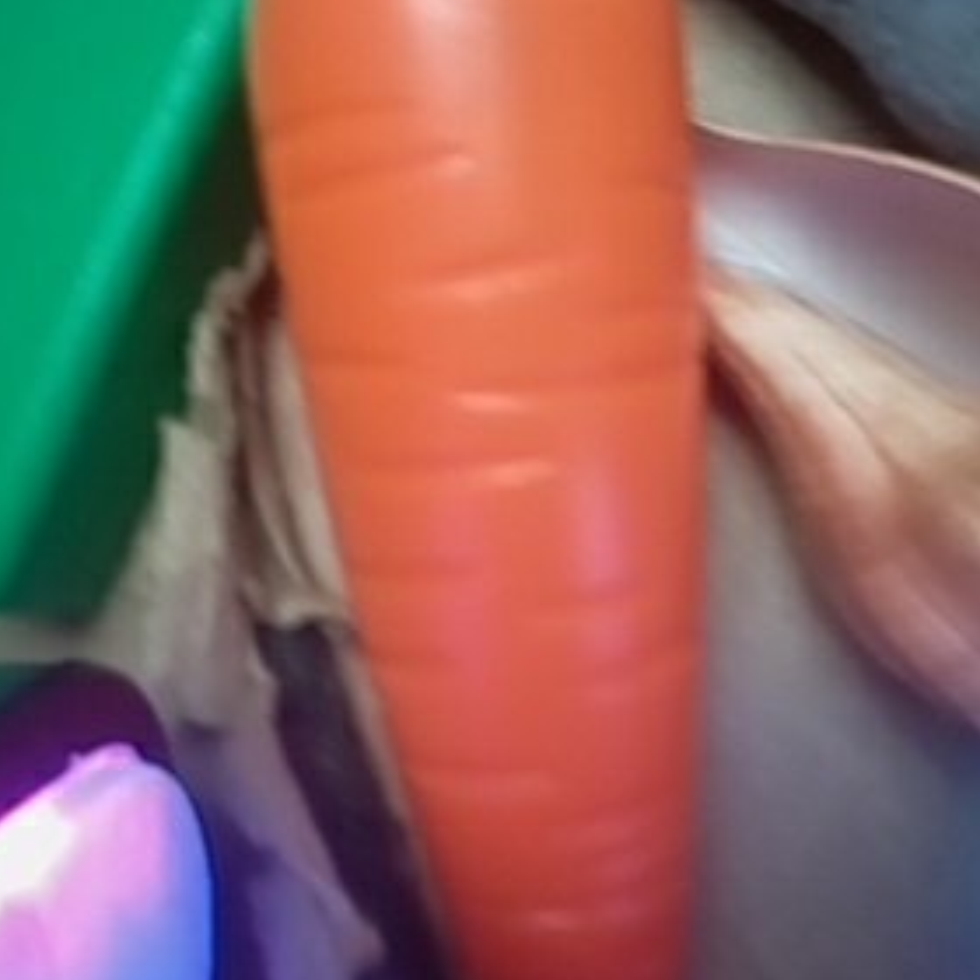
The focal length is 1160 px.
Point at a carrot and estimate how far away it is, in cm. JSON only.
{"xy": [467, 92], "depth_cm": 6.5}
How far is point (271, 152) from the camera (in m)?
0.071
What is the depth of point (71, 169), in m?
0.077
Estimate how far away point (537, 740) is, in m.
0.069
